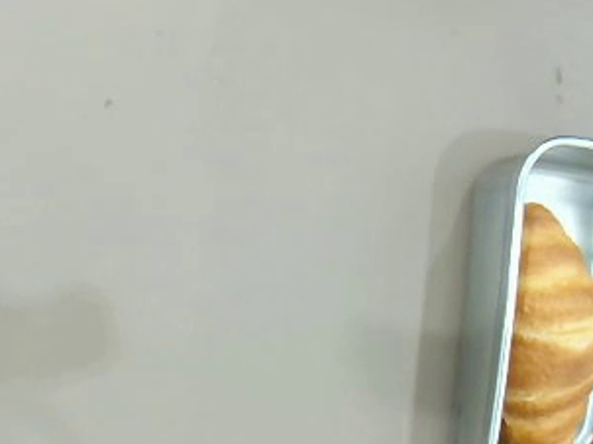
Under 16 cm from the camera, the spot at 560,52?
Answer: No
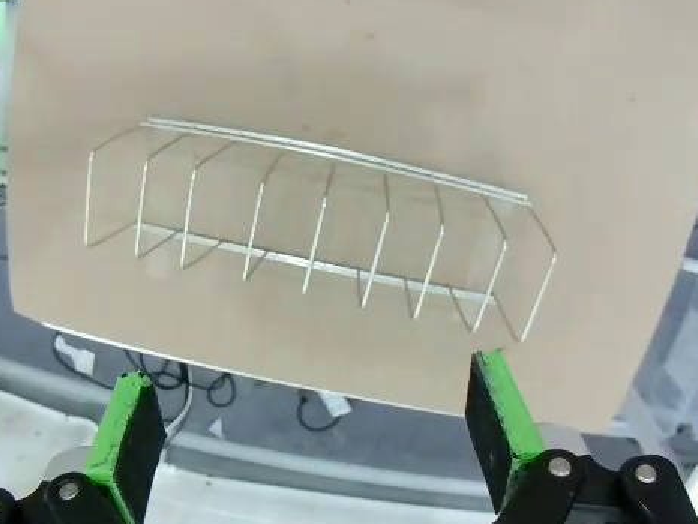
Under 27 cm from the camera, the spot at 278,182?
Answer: No
